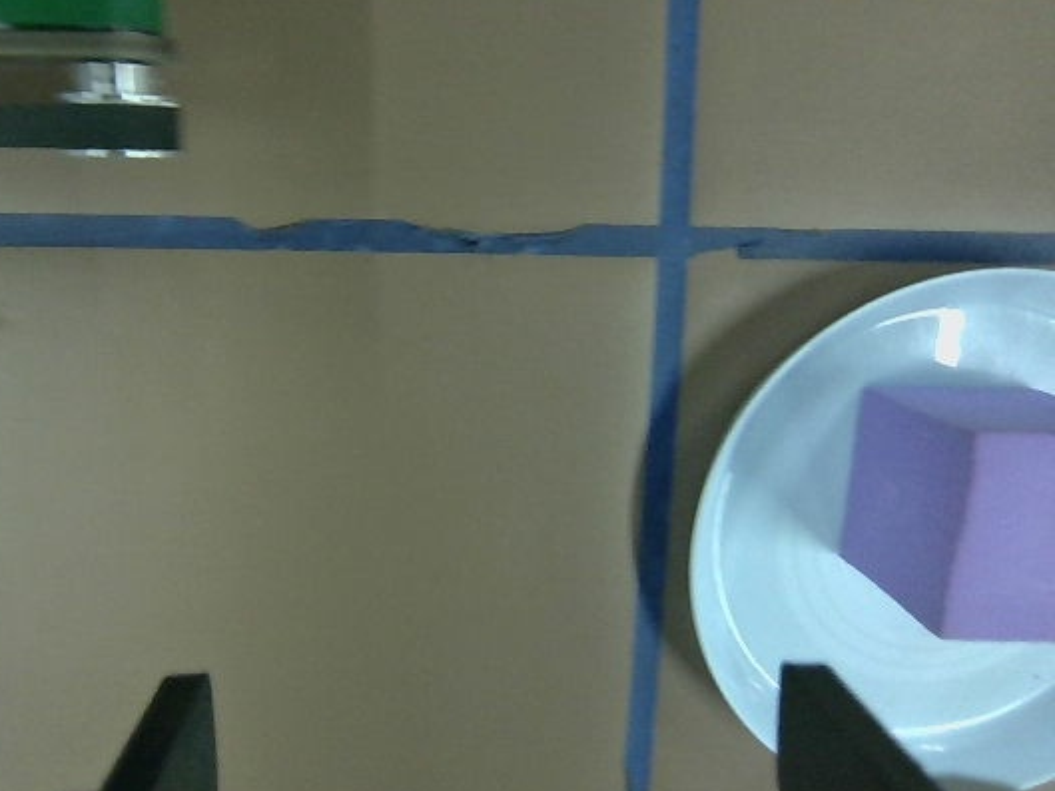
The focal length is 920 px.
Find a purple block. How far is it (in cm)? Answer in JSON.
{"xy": [950, 499], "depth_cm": 26.9}
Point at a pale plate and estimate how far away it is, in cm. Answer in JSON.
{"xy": [778, 598], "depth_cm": 32.2}
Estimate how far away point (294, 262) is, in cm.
29.8
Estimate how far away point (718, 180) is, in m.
0.296
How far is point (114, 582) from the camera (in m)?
0.320
